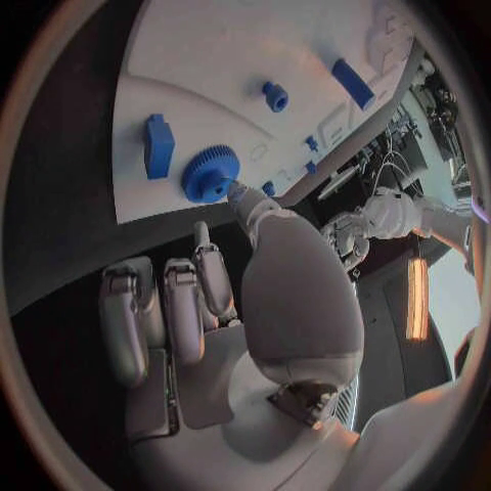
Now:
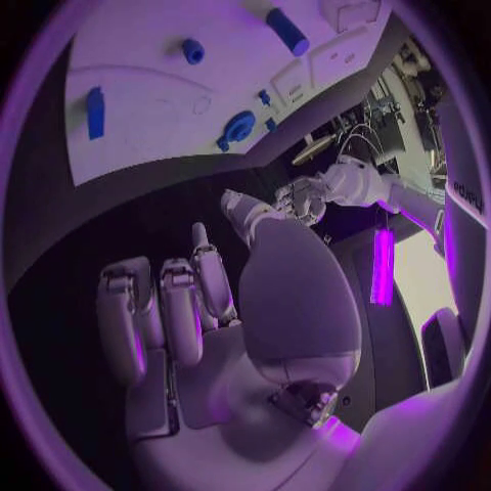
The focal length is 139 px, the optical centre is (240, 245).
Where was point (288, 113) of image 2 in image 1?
[326, 153]
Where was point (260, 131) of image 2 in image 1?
[300, 174]
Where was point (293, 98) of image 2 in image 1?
[333, 140]
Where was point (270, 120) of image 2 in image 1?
[310, 162]
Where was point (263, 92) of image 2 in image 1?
[310, 138]
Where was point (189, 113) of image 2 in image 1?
[246, 159]
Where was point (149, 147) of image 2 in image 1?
hidden
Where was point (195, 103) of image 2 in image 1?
[253, 150]
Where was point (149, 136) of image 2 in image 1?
hidden
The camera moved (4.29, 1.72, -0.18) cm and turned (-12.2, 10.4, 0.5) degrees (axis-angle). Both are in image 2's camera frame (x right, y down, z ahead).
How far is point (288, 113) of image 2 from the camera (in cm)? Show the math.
Match in image 1: (326, 153)
Lens distortion: too large to triangulate
Estimated depth ~ 26.8 cm
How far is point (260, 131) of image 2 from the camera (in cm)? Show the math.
Match in image 1: (300, 174)
Lens distortion: too large to triangulate
Estimated depth ~ 29.8 cm
